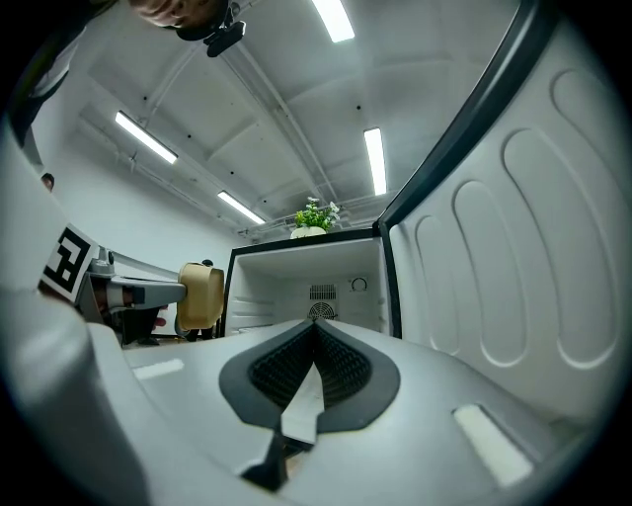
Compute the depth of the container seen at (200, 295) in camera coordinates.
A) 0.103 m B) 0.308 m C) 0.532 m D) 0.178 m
D

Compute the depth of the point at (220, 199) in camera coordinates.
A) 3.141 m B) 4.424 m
A

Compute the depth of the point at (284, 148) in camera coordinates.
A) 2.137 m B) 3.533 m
A

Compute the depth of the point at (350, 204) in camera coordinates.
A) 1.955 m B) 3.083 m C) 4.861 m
B

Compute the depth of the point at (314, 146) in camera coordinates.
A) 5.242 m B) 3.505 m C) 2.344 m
C

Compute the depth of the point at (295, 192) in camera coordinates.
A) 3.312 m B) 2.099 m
A

